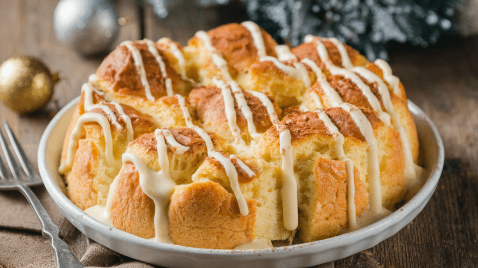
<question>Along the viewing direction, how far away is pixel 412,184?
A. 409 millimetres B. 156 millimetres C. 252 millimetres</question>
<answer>A</answer>
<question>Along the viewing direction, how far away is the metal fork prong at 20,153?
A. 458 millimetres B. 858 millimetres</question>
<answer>A</answer>
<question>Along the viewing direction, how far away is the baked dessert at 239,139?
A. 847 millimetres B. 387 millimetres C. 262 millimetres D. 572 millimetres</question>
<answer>B</answer>
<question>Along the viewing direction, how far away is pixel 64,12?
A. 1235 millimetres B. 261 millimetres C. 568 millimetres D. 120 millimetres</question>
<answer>C</answer>
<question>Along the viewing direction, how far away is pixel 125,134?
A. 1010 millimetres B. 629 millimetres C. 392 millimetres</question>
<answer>C</answer>
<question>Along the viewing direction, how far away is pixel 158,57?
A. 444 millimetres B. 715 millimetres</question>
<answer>A</answer>
